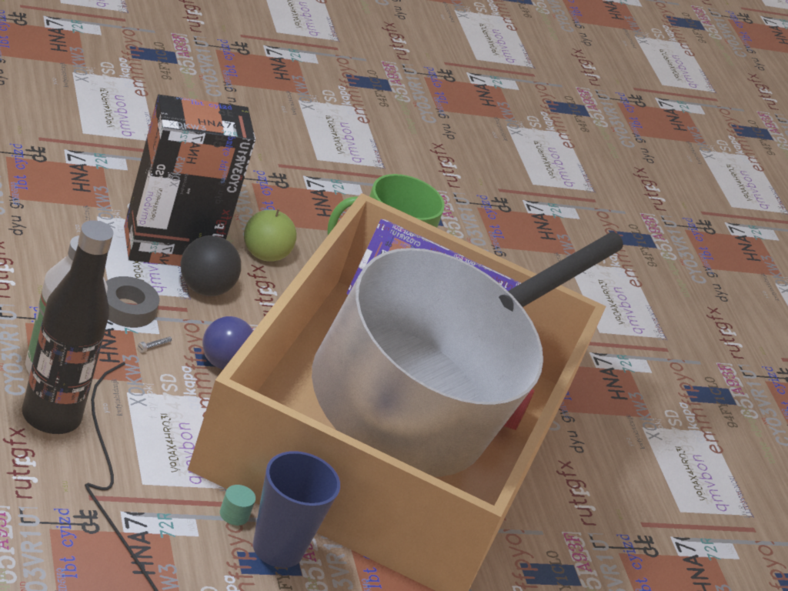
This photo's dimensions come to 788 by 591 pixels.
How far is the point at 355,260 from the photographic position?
2209 mm

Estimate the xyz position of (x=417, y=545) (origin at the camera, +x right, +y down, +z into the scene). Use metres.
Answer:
(0.023, 0.240, 1.868)

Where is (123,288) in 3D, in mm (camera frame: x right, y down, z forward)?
(-290, -7, 2091)

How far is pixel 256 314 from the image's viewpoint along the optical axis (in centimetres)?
214.7

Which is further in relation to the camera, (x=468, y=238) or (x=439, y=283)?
(x=468, y=238)

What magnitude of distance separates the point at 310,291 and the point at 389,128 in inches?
20.04

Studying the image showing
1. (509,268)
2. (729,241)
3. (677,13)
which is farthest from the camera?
(677,13)

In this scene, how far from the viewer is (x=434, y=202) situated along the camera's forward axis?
2.236 metres

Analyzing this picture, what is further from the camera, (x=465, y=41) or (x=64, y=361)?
(x=465, y=41)

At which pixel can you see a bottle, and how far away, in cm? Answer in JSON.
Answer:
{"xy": [71, 338], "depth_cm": 183.3}

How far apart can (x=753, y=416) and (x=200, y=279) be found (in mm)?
667

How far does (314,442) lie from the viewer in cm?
184.8

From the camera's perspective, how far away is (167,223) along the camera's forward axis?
6.994ft

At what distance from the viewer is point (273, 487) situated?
1.795 m

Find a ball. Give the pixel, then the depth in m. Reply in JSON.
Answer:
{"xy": [225, 339], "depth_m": 2.020}

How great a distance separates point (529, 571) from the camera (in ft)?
6.394

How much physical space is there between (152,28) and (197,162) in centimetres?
52.6

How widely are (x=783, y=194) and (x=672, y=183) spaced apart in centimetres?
17.7

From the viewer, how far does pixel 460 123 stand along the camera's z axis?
2594 millimetres
